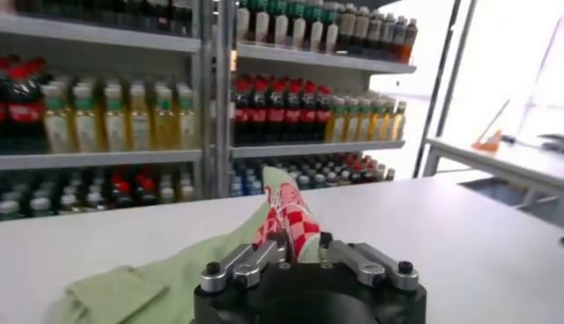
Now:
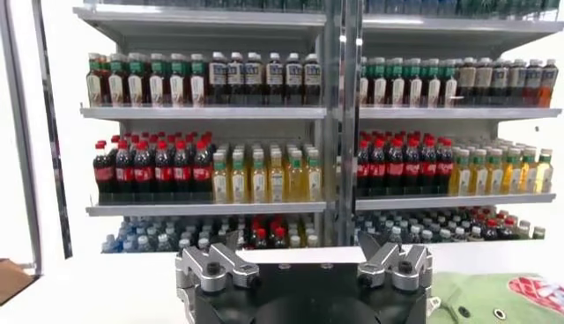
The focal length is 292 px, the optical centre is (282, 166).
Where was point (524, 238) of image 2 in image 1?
[380, 179]
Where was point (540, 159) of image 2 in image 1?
[397, 111]
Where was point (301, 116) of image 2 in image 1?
[169, 47]
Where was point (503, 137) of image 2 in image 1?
[373, 89]
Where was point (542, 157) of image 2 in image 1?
[399, 108]
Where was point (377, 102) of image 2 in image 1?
[259, 40]
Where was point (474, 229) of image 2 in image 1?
[344, 173]
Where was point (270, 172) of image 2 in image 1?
[131, 114]
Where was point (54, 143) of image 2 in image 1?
out of view
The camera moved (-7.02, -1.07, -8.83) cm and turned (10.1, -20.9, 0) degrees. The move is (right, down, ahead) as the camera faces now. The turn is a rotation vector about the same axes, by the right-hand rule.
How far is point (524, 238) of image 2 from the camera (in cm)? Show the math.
Match in image 1: (380, 179)
Lens distortion: small
Without the rotation = (380, 179) rotated by (-10.1, 20.9, 0) degrees = (528, 241)
Parallax in x = 528 - 524 = 4 px, too small to triangulate
Depth ≈ 121.5 cm
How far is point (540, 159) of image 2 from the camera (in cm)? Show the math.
Match in image 1: (397, 111)
Lens distortion: small
Without the rotation = (397, 111) rotated by (-10.1, 20.9, 0) degrees = (544, 156)
Parallax in x = 544 - 540 = 4 px, too small to triangulate
Depth ≈ 120.5 cm
